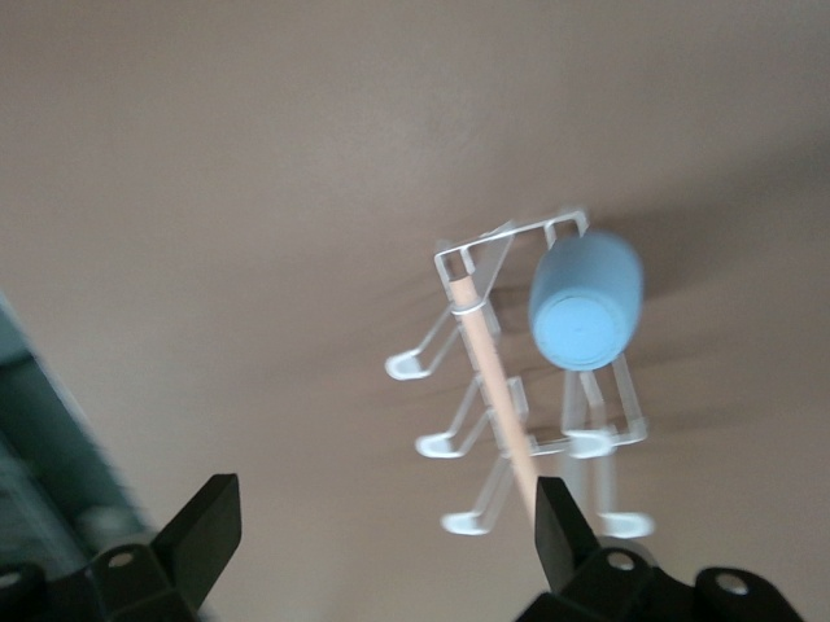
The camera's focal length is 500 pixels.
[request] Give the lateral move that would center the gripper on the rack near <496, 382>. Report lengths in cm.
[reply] 6 cm right
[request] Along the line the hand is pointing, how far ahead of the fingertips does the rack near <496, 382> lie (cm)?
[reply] 14 cm
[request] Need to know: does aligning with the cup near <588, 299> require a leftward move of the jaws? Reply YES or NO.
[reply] NO
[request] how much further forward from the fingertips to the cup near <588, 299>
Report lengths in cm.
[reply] 12 cm
